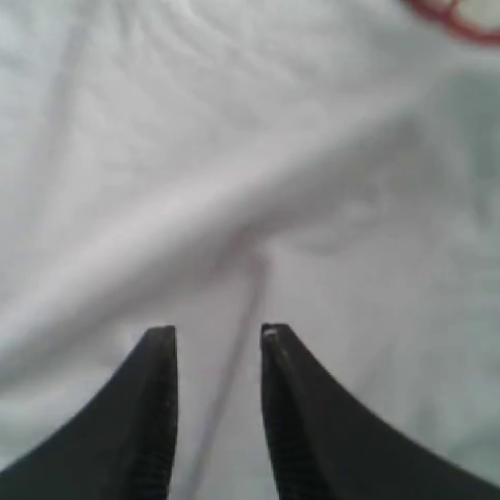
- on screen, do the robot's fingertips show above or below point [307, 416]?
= above
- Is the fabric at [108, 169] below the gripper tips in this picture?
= no
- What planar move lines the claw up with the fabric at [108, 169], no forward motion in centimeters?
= 4.0 to the left, 2.6 up
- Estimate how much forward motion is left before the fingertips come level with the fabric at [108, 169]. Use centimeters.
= 8.2
